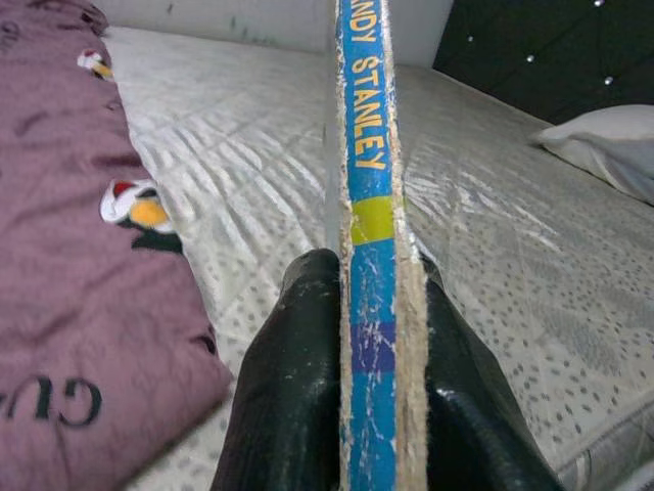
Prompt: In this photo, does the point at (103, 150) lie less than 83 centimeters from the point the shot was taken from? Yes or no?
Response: Yes

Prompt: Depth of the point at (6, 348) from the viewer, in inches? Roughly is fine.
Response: 9 inches.

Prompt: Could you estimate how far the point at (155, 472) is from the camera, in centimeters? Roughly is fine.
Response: Approximately 24 centimeters.

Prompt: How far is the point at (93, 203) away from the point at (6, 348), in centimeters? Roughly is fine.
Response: About 19 centimeters, straight-line.

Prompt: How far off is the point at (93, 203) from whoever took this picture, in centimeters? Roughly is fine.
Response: The camera is 40 centimeters from the point at (93, 203).

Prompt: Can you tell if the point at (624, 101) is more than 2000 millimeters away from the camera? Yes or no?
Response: No

